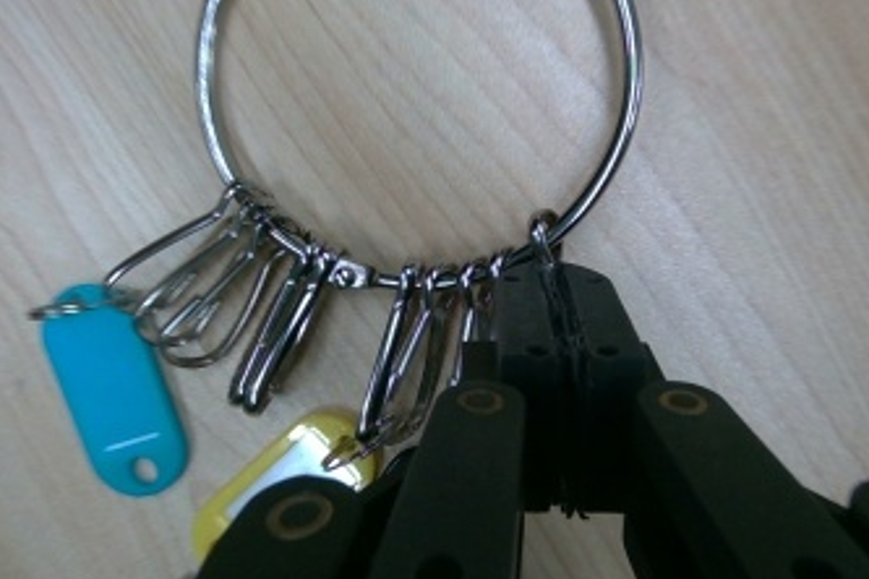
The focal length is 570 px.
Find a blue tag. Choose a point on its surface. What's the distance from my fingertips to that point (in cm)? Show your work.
Where the fingertips would meet: at (545, 306), depth ≈ 11.2 cm
Blue tag: at (103, 358), depth ≈ 11.8 cm
Ahead = object depth - fingertip depth = 11.8 - 11.2 = 0.6 cm
Right of the fingertips ≈ -9.2 cm
Down from the fingertips ≈ 1.1 cm
Total distance = √(ahead² + right² + down²) = √(0.6² + (-9.2)² + 1.1²) = 9.3 cm
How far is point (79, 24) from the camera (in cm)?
11.6
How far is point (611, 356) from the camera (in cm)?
7.8
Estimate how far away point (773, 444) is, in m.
0.119
